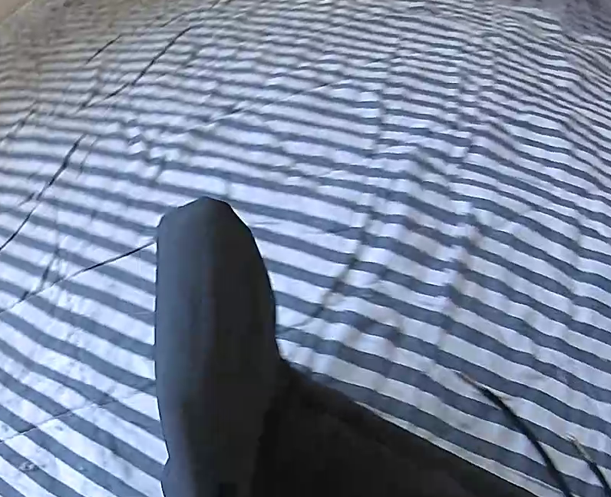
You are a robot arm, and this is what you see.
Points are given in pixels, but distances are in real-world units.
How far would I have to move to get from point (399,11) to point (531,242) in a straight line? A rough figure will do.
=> 368 mm.
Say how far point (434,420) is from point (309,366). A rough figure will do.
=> 82 mm.
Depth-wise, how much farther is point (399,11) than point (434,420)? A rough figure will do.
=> 297 mm.
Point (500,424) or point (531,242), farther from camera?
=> Point (531,242).
